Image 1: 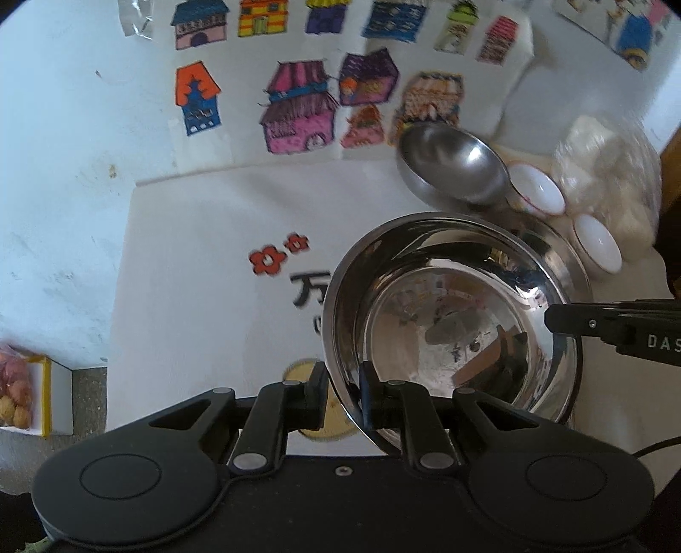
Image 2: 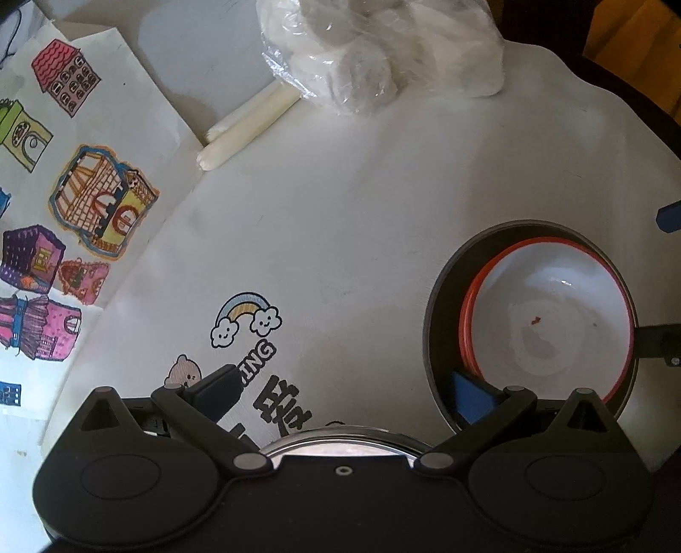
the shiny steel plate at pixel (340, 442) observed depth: 6.2 inches
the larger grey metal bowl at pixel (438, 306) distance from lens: 5.8 inches
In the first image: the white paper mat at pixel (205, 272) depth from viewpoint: 10.4 inches
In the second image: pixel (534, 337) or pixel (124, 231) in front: pixel (534, 337)
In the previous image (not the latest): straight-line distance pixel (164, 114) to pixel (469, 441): 13.6 inches
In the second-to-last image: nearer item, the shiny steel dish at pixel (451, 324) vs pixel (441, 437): pixel (441, 437)
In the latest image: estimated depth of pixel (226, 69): 8.8 inches
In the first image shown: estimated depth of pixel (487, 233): 7.4 inches
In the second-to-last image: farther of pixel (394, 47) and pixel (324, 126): pixel (324, 126)
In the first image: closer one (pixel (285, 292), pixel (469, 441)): pixel (469, 441)
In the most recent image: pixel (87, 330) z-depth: 10.1 inches
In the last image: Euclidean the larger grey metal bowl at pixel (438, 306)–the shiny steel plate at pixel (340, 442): 3.5 inches
